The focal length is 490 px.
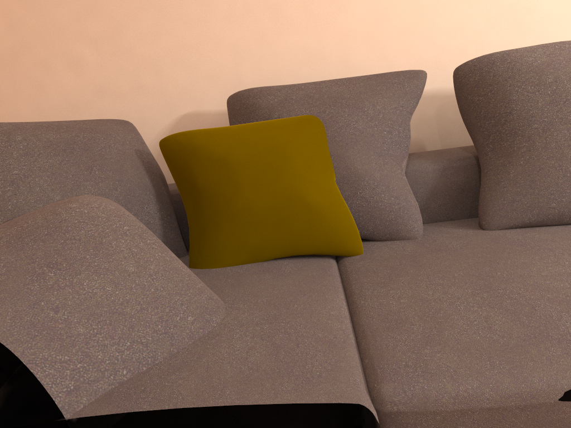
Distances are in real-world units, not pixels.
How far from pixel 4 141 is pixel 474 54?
1811 mm

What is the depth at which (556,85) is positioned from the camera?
1.54m

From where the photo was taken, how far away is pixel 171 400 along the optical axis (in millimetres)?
891

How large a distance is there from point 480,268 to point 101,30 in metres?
1.78

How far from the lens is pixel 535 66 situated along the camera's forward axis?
158 centimetres

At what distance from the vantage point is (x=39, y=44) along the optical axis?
6.93ft

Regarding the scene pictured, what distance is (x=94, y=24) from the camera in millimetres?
2086

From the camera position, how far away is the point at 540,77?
156 cm

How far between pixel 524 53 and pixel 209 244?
1202mm

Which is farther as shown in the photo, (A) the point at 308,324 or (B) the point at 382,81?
(B) the point at 382,81

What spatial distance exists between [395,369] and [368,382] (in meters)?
0.06

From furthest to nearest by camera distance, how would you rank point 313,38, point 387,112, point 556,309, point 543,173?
1. point 313,38
2. point 387,112
3. point 543,173
4. point 556,309

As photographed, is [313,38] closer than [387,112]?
No

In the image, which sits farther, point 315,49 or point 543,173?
point 315,49

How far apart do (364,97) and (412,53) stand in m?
0.53

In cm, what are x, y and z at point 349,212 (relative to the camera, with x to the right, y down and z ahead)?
(21, 0, 159)

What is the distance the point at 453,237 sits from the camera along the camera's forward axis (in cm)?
157

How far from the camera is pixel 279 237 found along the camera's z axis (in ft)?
4.98

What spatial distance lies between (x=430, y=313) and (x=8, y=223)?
1.00m

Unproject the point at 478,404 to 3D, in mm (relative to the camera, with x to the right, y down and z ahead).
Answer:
(341, 337, 876)

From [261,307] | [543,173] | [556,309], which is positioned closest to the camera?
[556,309]

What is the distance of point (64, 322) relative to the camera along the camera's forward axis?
3.09 ft

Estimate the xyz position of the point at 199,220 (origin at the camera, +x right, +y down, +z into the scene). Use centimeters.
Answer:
(-27, 2, 157)
